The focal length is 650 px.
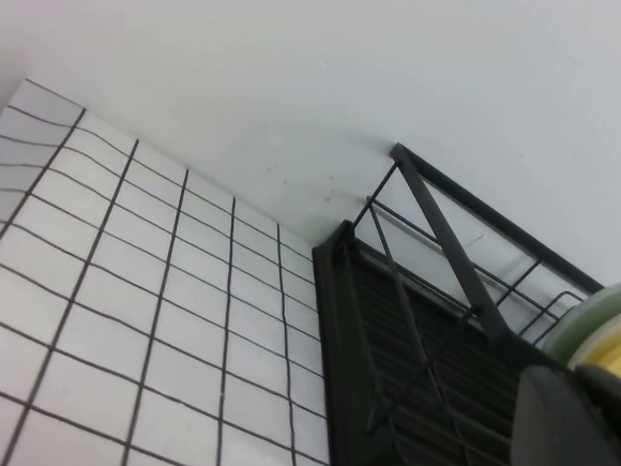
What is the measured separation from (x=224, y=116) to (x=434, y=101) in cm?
17.9

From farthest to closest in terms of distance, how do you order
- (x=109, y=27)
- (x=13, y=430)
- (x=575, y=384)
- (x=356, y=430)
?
(x=109, y=27)
(x=356, y=430)
(x=13, y=430)
(x=575, y=384)

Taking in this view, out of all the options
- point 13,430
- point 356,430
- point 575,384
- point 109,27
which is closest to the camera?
point 575,384

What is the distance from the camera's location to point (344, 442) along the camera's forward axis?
0.39 meters

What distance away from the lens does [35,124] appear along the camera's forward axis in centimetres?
47.8

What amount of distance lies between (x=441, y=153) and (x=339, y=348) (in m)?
0.22

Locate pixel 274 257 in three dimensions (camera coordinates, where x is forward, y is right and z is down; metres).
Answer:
(0.548, -0.030, 0.021)

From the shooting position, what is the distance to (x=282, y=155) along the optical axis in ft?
1.89

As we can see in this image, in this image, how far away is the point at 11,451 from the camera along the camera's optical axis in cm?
26.2

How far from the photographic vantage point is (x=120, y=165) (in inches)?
19.69

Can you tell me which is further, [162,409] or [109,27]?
[109,27]

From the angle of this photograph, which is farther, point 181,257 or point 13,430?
point 181,257

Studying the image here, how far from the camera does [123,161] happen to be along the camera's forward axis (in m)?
0.51

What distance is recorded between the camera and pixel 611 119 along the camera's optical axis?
0.58m

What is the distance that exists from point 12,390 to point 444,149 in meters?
0.41

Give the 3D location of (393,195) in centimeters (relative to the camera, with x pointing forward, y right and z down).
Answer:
(60.3, 7.7, -3.5)

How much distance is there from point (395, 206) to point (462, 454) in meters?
0.24

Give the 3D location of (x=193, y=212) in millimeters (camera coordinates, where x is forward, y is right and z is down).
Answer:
(517, -93, -16)

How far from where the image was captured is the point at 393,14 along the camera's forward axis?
20.42 inches

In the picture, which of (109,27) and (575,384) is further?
(109,27)

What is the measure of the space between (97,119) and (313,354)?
260 mm

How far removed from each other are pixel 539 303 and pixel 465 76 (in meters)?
0.26

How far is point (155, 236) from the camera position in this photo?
45.6 centimetres
